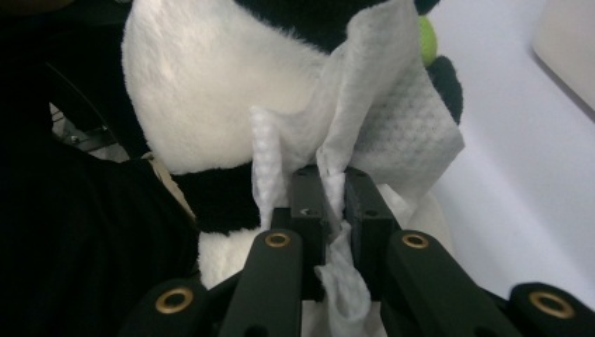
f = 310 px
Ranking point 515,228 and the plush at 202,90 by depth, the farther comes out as point 515,228.
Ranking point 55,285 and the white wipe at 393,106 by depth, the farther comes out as point 55,285.
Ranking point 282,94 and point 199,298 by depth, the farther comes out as point 282,94.
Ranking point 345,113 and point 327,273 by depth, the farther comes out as point 345,113.
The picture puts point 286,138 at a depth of 11 centimetres.
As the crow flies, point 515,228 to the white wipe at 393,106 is 16 centimetres.
